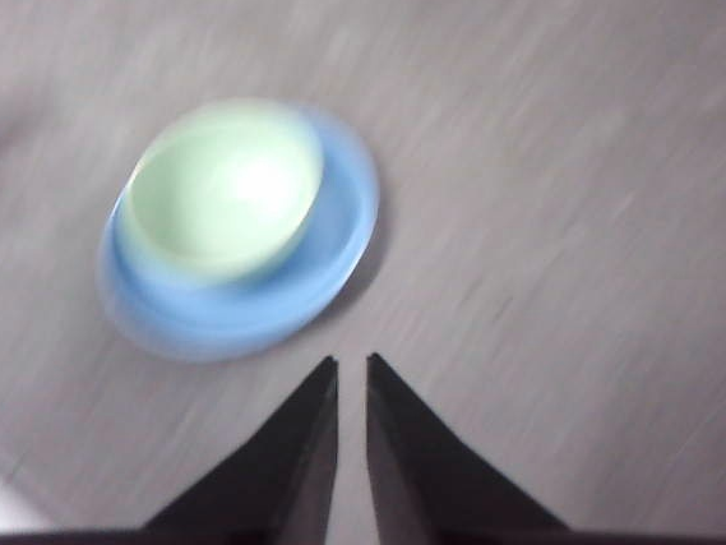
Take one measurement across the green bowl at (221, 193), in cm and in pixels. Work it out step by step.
True size ≈ 12.4 cm
Opposite edges: (144, 155), (303, 219)
Apparent size = √((303 - 144)² + (219 - 155)²) = 171 px
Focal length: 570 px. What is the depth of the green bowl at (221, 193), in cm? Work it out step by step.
Depth = focal length × true size / apparent size = 570 × 12.4 / 171 = 41.3 cm
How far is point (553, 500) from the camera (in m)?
0.327
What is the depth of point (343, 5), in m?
0.587
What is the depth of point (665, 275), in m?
0.395
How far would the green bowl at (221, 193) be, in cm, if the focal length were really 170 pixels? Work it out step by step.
Depth = focal length × true size / apparent size = 170 × 12.4 / 171 = 12.3 cm
